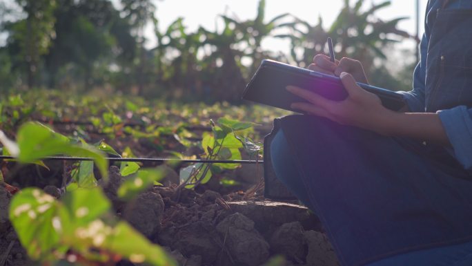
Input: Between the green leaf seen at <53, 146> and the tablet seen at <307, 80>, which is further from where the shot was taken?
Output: The tablet lies farther out.
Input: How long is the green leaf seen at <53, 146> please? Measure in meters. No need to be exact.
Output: close to 0.09 meters
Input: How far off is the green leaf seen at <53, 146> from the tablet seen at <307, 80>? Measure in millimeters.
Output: approx 546 millimeters
